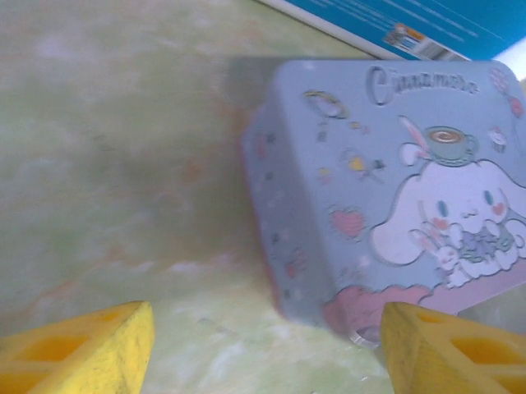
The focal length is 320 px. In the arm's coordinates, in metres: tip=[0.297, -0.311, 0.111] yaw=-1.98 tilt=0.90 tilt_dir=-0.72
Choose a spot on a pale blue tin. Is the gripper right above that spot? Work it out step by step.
Pale blue tin: pixel (395, 164)
Spot straight below the gripper: (205, 301)
Error right in the picture ≈ 0.071 m
Error up in the picture ≈ 0.062 m
Picture right, in the arm's axes = (cos(yaw), sin(yaw)) = (cos(-1.98), sin(-1.98)) = (-0.398, -0.917)
Picture up, in the arm's axes = (-sin(yaw), cos(yaw)) = (0.917, -0.398)
Move = error right × picture right + error up × picture up = 0.071 × (-0.398, -0.917) + 0.062 × (0.917, -0.398) = (0.029, -0.090) m
Goal = tip + move = (0.297, -0.311) + (0.029, -0.090) = (0.326, -0.401) m
Length of the move = √(0.029² + (-0.090)²) = 0.095 m
Lined up (within 0.02 m)? 0.095 ≥ 0.02, so no
